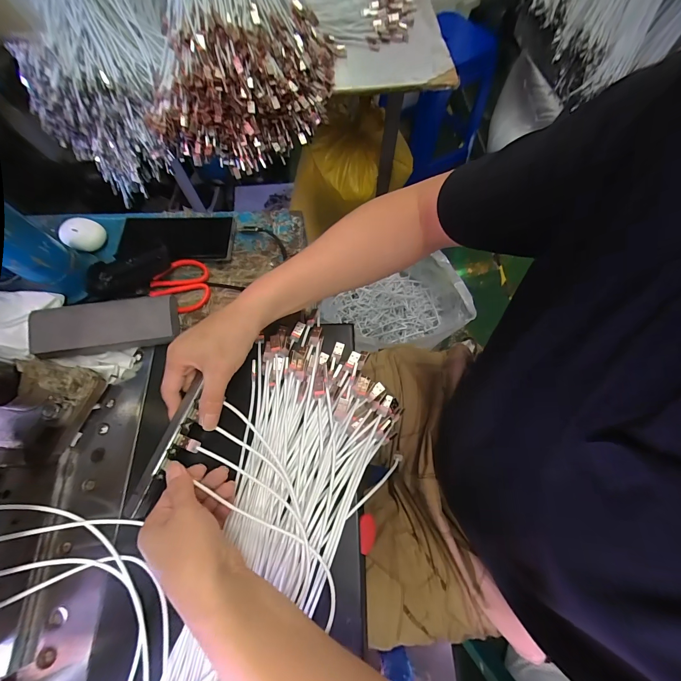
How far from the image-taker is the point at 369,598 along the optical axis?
1.383 feet

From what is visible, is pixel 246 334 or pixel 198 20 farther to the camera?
pixel 198 20

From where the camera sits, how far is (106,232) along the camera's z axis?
1.513ft

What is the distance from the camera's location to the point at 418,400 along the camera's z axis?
51.5 centimetres

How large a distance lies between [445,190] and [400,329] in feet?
1.753

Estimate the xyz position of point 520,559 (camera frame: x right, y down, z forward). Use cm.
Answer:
(18.1, 22.1, 31.9)

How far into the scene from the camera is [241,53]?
0.506 meters

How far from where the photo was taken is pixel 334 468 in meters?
0.350

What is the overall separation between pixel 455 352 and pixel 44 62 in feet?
2.756

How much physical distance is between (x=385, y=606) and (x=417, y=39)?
105.0 cm

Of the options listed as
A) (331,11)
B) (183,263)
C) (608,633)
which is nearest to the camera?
(608,633)

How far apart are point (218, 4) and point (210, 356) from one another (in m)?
0.578

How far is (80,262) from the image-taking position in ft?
1.366

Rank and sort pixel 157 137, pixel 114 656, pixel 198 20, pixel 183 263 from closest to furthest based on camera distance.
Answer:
pixel 114 656
pixel 183 263
pixel 198 20
pixel 157 137

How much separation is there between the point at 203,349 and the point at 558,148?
0.354 metres

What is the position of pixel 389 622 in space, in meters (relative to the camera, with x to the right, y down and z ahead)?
(0.065, 0.375, 0.422)

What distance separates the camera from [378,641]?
418 millimetres

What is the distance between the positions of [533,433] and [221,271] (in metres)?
0.420

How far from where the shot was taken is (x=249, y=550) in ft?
1.045

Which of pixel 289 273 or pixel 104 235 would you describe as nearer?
pixel 289 273

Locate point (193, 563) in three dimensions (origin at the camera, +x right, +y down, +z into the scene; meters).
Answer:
(-0.115, 0.175, 0.248)

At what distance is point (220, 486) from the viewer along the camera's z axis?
32.4 centimetres

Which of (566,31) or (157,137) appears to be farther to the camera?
(566,31)
